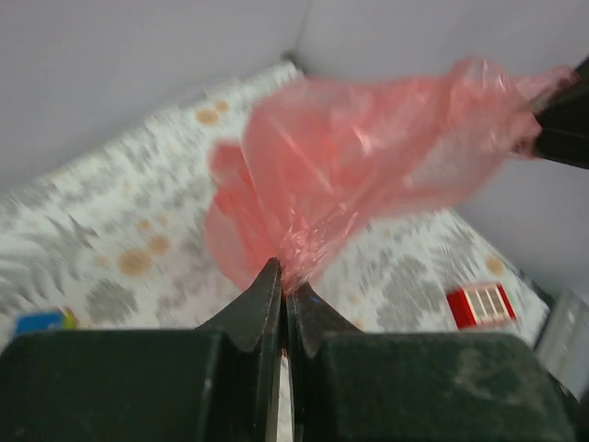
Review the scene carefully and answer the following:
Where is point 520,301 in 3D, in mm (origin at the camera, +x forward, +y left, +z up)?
(652, -426, -141)

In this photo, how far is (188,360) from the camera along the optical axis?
0.032 metres

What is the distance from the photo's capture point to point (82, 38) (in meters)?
0.420

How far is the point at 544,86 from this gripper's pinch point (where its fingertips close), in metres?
0.249

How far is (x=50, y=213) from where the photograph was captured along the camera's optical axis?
1.593 ft

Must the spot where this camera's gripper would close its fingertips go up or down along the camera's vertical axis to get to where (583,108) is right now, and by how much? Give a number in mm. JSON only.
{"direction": "up", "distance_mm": 98}

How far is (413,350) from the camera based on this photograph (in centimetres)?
3.3

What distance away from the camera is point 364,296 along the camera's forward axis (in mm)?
565

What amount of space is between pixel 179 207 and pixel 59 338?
0.531 metres

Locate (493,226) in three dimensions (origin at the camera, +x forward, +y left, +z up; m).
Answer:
(0.711, -0.410, -0.003)

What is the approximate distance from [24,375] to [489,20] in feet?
2.221

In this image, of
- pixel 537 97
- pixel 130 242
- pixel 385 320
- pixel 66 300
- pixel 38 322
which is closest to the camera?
pixel 537 97

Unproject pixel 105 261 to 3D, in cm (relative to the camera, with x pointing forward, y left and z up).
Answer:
(47.7, 24.2, -5.0)

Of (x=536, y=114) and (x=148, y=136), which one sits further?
(x=148, y=136)

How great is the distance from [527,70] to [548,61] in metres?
0.027

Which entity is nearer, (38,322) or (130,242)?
(38,322)

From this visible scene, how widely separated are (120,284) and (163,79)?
1.070 feet

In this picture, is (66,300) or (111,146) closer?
(66,300)

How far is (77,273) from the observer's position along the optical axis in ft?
1.512

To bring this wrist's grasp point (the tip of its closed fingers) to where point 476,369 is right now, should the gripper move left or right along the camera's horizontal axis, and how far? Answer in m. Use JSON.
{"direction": "right", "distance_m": 0.018}

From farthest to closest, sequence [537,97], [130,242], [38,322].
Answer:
[130,242] → [38,322] → [537,97]

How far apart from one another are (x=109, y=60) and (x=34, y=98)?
4.12 inches

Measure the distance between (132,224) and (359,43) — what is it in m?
0.529

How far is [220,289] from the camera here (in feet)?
1.656

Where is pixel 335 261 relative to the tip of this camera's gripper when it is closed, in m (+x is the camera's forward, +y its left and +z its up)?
(0.431, -0.079, -0.041)

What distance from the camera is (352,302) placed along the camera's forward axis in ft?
1.820

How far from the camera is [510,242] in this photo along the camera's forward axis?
2.317 feet
